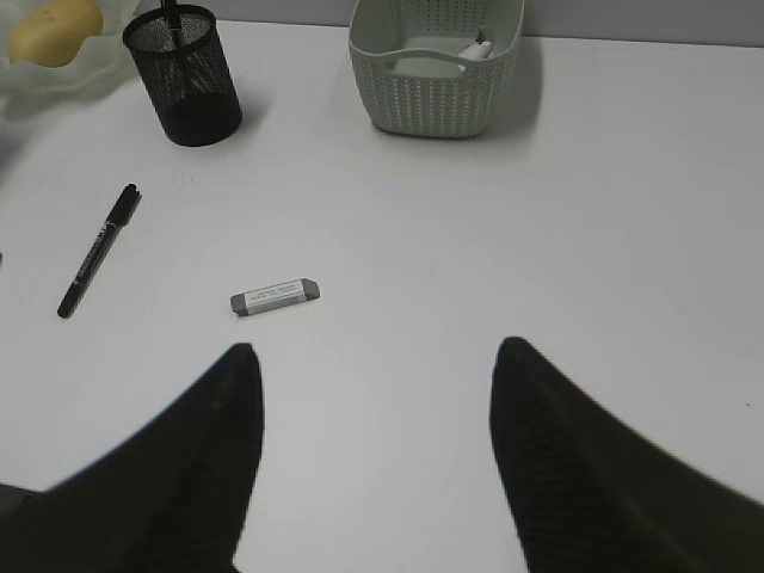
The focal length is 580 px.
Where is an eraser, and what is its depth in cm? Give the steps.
Position in the image: (299, 291)
Endpoints: (231, 308), (318, 286)
Apparent size = √((318 − 231)² + (308 − 286)²) = 90 px
Real size ≈ 6.5 cm
Distance = focal length × real size ÷ apparent size = 580 × 6.5 ÷ 90 = 41.9 cm
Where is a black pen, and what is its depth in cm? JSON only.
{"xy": [128, 199], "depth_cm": 51.4}
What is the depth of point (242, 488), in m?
0.107
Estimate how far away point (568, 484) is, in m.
0.080
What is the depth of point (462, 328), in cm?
41.5
